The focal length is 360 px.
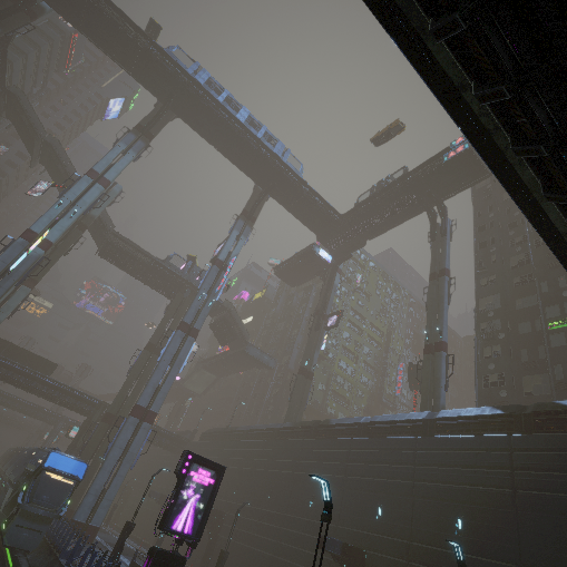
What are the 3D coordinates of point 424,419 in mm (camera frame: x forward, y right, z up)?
(24259, 9888, -9481)

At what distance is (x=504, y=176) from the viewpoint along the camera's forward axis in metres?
8.51

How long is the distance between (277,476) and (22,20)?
51691 mm

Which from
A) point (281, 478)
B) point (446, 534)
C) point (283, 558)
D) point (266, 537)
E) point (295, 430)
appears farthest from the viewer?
point (295, 430)

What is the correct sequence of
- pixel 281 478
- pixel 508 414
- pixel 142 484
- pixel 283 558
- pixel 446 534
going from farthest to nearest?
pixel 142 484, pixel 281 478, pixel 283 558, pixel 508 414, pixel 446 534

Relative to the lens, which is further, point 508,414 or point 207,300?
point 207,300

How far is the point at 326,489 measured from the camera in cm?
1095

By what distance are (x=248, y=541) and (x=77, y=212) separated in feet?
110

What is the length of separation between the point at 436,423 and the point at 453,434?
4.58ft

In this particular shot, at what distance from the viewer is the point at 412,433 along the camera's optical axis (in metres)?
24.4

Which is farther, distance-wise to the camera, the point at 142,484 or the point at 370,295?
the point at 370,295

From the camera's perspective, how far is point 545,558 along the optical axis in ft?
50.2

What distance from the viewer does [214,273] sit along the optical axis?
4169cm

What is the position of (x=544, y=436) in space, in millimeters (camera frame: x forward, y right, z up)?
(17799, 13563, -7941)

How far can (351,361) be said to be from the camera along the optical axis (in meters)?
66.9

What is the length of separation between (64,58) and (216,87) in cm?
3980

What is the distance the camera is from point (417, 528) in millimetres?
20340

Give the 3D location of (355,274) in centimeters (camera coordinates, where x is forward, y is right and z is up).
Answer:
(7581, 1568, 184)

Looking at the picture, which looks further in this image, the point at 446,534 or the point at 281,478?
the point at 281,478

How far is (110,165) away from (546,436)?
43.5m

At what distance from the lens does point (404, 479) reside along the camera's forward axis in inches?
886

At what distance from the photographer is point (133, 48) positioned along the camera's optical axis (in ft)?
130

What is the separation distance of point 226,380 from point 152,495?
37423 millimetres
